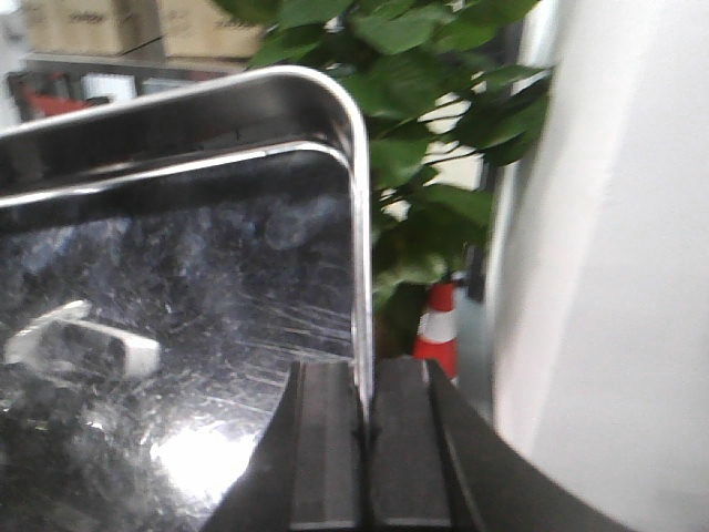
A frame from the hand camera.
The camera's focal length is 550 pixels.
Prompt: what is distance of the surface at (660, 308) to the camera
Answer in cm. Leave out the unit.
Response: 66.4

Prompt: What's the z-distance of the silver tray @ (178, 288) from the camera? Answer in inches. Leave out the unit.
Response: 7.0

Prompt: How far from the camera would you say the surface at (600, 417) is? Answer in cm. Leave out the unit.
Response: 75.0

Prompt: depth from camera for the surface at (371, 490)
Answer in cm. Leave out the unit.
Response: 8.3

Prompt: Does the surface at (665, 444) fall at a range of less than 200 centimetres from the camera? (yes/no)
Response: yes

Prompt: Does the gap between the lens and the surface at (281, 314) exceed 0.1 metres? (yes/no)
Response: yes

